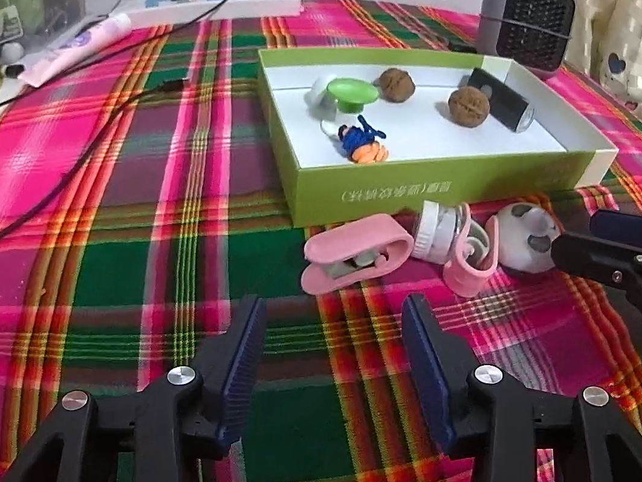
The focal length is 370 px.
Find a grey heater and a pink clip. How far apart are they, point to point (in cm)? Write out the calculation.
Grey heater: pixel (529, 5), depth ~ 31.4 cm
Pink clip: pixel (364, 249), depth ~ 14.6 cm
Gap across the image ~ 30.4 cm
Depth gap = 31.4 - 14.6 = 16.8 cm
Total distance = sqrt(gap across the image**2 + depth gap**2) = sqrt(30.4**2 + 16.8**2) = 34.7 cm
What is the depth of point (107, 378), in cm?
11.4
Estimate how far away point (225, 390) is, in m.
0.072
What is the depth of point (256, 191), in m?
0.194
